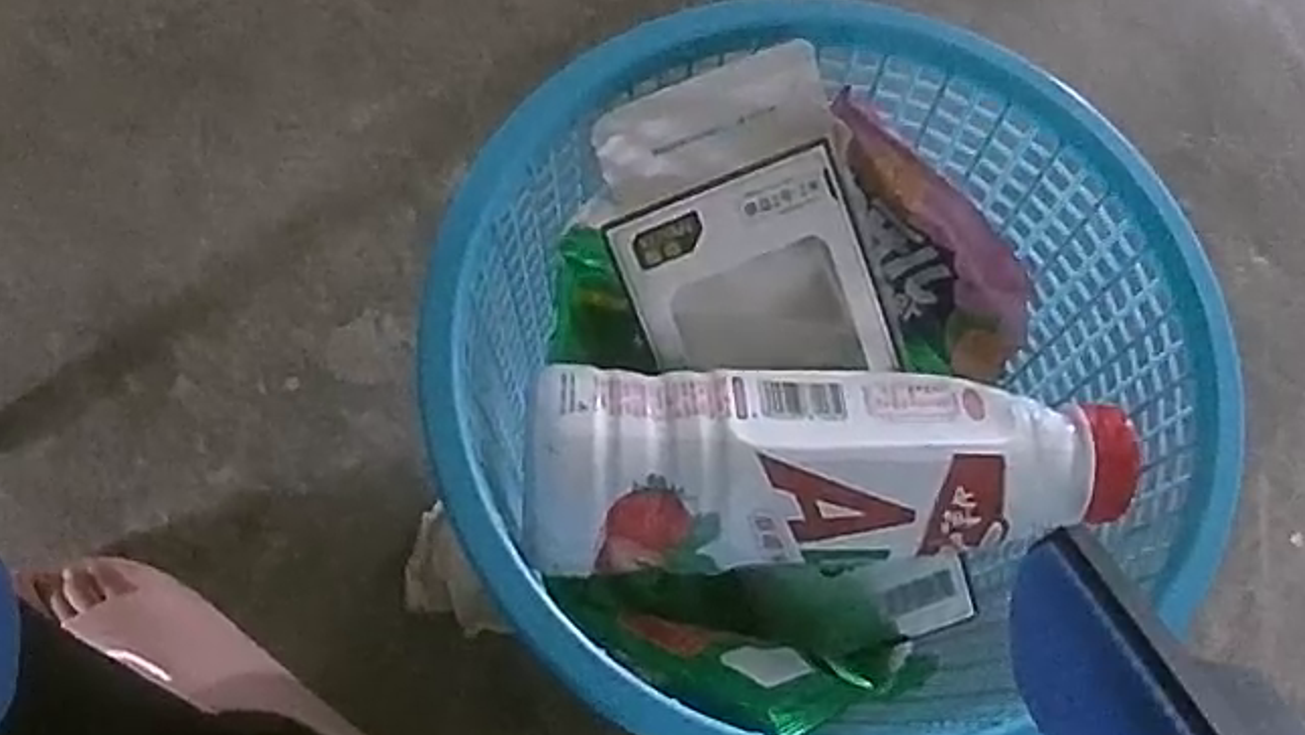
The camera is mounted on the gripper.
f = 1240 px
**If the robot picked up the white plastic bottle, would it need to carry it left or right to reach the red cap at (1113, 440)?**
Right

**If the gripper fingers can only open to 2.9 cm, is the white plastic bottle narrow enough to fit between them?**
No

